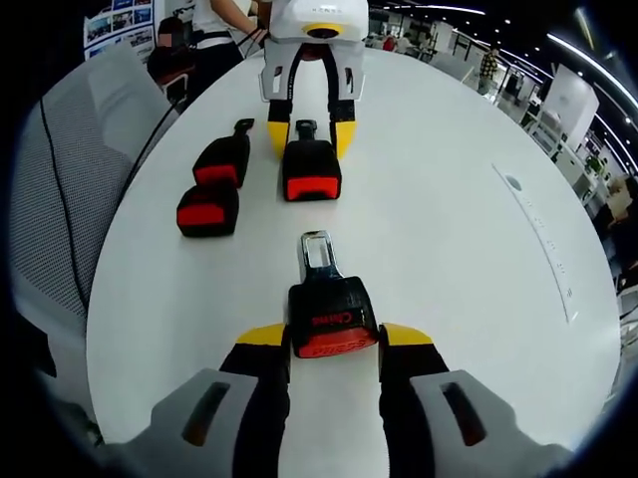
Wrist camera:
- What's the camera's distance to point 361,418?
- The camera is separated from point 361,418 by 100 millimeters.
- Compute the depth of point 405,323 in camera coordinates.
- As far as I can tell, point 405,323 is 139 millimeters from the camera.
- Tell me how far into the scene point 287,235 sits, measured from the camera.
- From where the picture was taken, point 287,235 is about 172 millimeters away.
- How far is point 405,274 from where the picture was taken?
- The depth of point 405,274 is 161 millimeters.
